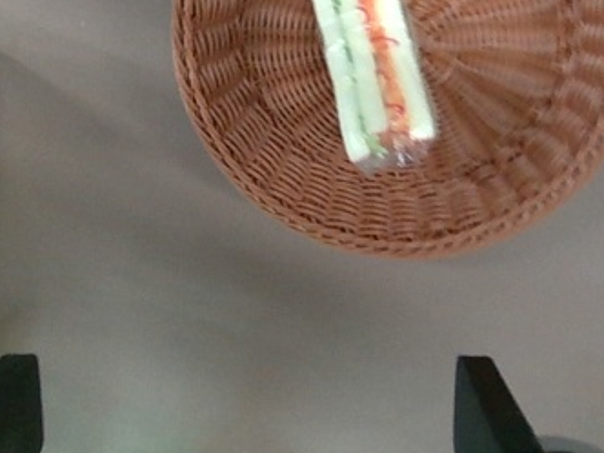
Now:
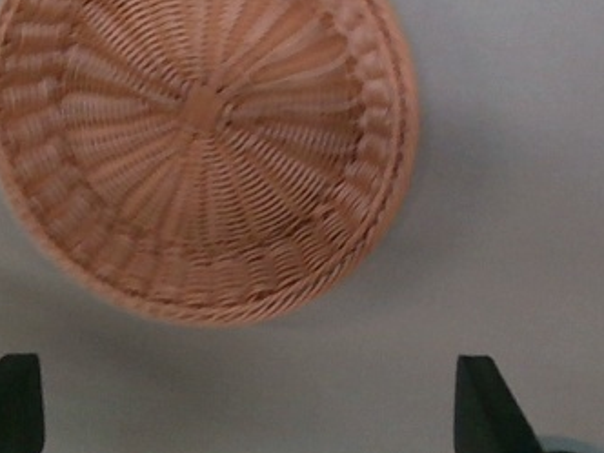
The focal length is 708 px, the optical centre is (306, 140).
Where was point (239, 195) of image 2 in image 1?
hidden
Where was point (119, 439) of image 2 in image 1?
[252, 353]
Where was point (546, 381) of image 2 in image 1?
out of view
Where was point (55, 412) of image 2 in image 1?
[191, 321]
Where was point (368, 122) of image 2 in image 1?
[575, 68]
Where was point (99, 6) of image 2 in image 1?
out of view
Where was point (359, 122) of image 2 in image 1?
[562, 67]
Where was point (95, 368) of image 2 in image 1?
[238, 284]
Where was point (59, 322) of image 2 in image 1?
[207, 236]
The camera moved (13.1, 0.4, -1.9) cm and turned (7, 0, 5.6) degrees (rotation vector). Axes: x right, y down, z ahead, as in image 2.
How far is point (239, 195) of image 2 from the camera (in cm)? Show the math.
Match in image 1: hidden, so can't triangulate
Estimated depth ≈ 51.2 cm
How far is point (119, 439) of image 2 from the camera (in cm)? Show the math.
Match in image 1: (252, 353)
Lens distortion: small
With the camera's turn undone = (252, 353) rotated by (-7, 0, -5.6) degrees = (276, 456)
Shift in x = 276 - 119 = 157 px
Pixels from centre = 276 - 306 = -30 px
Depth = (focal length · move right - pixels from centre · move ahead) / shift = (708 · 13.1 - (-30) · (-1.9)) / 157 = (9274.8 - 57) / 157 = 9217.8 / 157 = 58.7 cm
